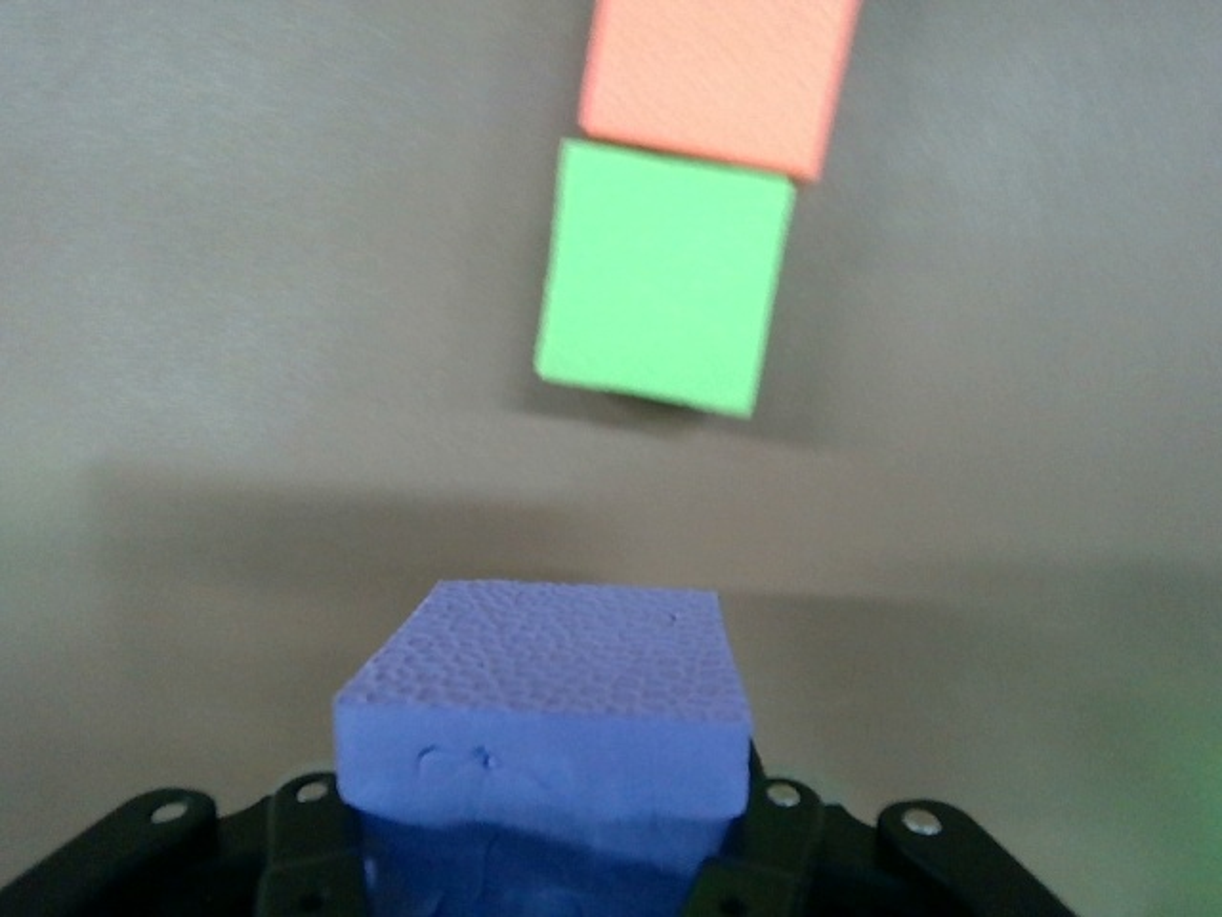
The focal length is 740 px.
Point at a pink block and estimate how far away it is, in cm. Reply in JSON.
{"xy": [732, 81], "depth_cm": 18.0}
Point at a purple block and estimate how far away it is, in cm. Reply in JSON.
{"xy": [562, 717], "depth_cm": 10.0}
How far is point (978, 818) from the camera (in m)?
0.280
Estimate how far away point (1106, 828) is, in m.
0.278
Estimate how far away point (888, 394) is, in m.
0.251
